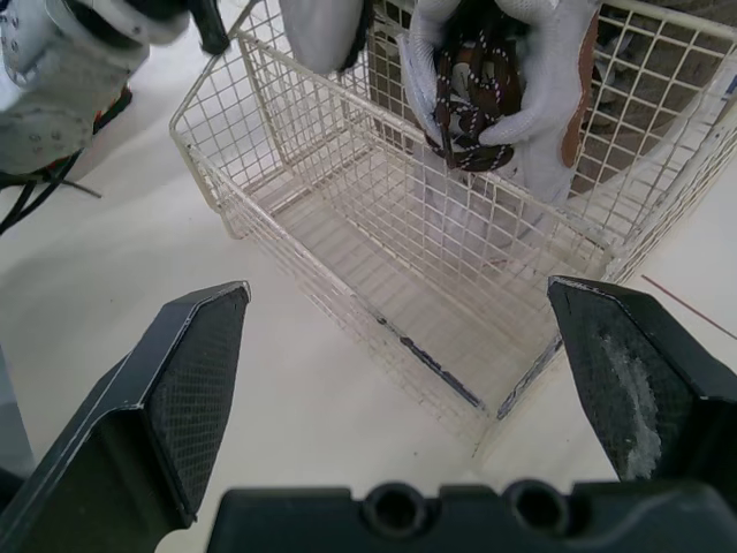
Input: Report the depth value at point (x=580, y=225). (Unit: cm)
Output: It's 17.0 cm away.
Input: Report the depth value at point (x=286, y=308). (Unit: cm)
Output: It's 33.3 cm away.
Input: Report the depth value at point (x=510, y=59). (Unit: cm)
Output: It's 15.3 cm away.
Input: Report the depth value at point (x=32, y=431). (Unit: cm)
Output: It's 29.2 cm away.
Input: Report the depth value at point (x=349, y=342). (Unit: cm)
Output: It's 31.2 cm away.
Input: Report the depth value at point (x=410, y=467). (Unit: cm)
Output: It's 26.0 cm away.
